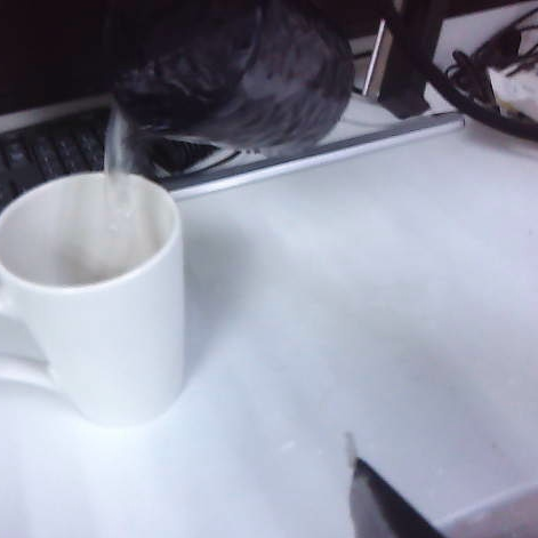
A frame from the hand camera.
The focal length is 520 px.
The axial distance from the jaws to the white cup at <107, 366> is 128 millimetres.
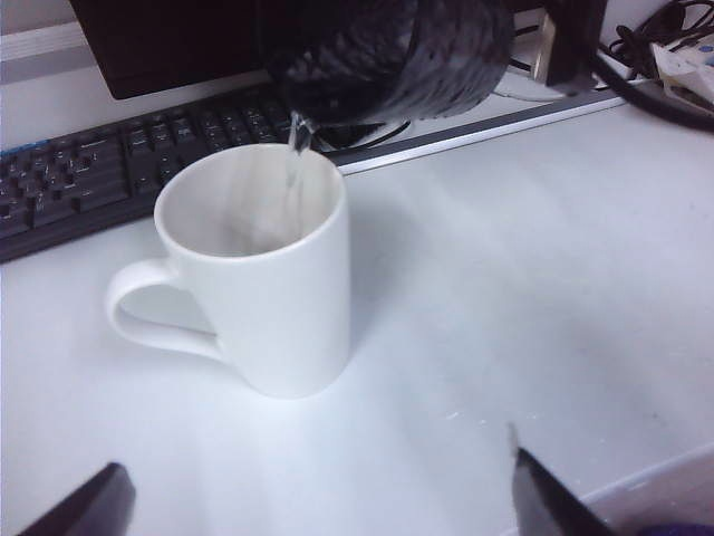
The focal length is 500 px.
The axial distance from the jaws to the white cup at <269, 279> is 116 millimetres.
